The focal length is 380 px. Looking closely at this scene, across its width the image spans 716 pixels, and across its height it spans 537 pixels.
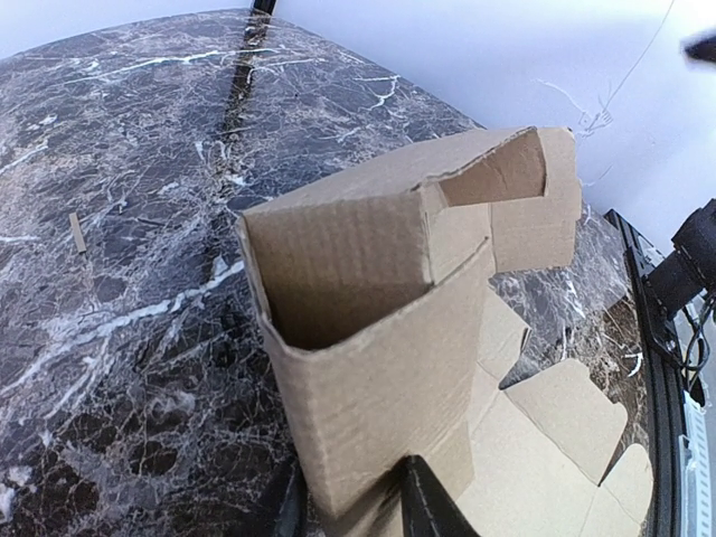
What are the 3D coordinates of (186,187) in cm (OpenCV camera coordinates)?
(-10.1, -5.2, 22.2)

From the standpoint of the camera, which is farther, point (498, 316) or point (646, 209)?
point (646, 209)

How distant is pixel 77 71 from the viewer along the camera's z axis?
0.264 m

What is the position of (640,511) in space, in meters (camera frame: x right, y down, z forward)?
(0.208, 0.172, 0.179)

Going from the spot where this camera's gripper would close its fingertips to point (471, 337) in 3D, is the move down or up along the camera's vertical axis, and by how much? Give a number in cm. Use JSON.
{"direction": "up", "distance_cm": 3.6}

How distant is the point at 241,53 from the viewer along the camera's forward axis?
0.386 metres

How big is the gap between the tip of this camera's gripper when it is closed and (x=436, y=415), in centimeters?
2.6

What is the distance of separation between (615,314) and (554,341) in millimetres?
133

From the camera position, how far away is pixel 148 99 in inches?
10.56

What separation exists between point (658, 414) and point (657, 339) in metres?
0.096

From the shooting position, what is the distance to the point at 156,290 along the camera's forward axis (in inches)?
6.75

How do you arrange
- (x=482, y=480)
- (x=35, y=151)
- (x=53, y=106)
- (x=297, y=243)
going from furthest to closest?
(x=53, y=106), (x=35, y=151), (x=482, y=480), (x=297, y=243)

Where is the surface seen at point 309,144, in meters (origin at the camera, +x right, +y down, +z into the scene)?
(-0.032, -0.102, 0.301)

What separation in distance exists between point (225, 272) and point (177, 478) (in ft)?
0.349

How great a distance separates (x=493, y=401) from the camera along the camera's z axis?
0.202 metres

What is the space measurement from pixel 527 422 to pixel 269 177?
23.1cm

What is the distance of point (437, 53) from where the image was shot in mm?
521

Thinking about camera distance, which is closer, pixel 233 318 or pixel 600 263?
pixel 233 318

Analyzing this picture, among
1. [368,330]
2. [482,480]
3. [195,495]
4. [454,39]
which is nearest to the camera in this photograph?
[368,330]

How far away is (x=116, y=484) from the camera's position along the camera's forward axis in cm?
11.1

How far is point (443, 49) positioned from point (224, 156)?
434mm

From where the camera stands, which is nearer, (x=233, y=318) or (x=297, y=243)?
(x=297, y=243)

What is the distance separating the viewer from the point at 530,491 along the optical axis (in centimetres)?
17.0

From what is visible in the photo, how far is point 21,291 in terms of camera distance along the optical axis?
139 millimetres

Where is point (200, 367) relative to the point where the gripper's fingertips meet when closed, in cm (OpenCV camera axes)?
(-6.7, -1.1, 6.4)

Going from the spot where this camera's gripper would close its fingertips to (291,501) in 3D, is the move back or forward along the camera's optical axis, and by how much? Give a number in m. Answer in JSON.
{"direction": "back", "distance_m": 0.022}

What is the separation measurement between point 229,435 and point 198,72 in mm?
335
